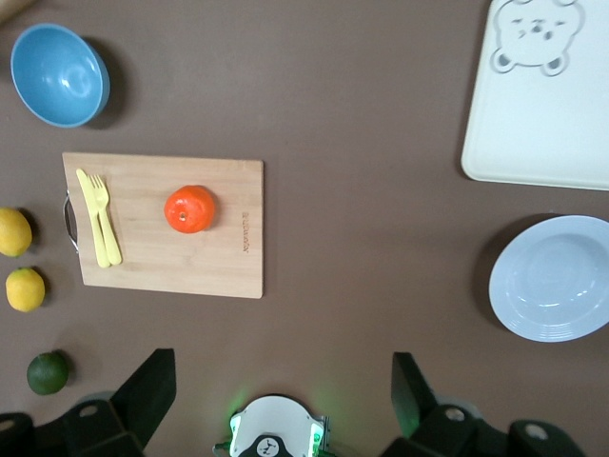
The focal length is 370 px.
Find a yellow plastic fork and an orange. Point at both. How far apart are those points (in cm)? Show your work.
Yellow plastic fork: at (100, 190), depth ≈ 60.4 cm
Orange: at (188, 207), depth ≈ 54.8 cm
Offset across the image ≈ 16.8 cm
Depth offset = 60.4 - 54.8 = 5.6 cm
Straight-line distance = √(offset across the image² + depth offset²) = √(16.8² + 5.6²) = 17.7 cm
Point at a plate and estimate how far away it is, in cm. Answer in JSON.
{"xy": [548, 288], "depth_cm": 60.9}
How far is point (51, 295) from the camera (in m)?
0.694
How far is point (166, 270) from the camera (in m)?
0.647
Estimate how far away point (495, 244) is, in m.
0.604
